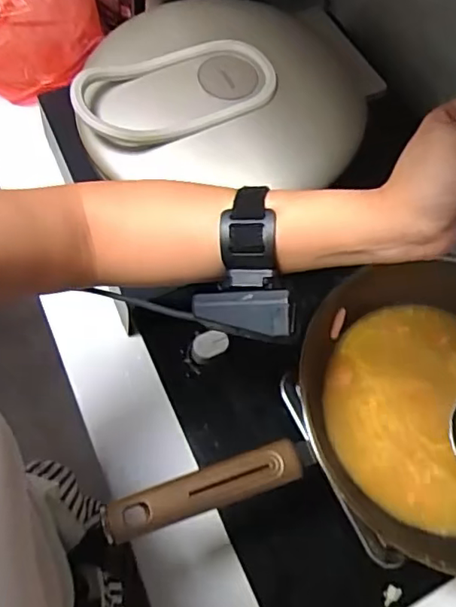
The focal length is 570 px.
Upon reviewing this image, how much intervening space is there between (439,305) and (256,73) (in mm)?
349

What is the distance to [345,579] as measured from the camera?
644mm

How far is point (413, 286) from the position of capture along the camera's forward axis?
653mm

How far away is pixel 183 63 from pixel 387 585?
0.619m

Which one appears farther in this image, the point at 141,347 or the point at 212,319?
the point at 141,347

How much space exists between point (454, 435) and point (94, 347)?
411 millimetres

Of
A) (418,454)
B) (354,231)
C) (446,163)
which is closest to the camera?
(446,163)

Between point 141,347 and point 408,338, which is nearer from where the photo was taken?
point 408,338

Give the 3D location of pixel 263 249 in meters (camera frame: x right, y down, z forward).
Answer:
(0.023, -0.035, 0.366)

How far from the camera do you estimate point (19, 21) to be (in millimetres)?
701

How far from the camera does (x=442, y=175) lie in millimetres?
316

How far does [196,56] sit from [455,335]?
0.443 m

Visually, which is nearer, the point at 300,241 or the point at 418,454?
the point at 300,241

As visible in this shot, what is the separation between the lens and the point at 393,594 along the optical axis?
24.89 inches

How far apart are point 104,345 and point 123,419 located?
92 mm

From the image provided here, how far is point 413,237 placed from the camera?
33.6 centimetres

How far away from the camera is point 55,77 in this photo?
0.841 metres

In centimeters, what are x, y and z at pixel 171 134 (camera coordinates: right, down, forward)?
(-6.3, -18.8, 61.2)

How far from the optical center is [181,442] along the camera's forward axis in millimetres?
676

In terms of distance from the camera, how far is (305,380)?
621 mm

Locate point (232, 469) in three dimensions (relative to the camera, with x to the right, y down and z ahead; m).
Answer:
(0.004, 0.140, 0.500)

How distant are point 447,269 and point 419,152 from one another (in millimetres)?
336

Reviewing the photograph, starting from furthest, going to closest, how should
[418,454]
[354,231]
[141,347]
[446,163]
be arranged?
[141,347], [418,454], [354,231], [446,163]
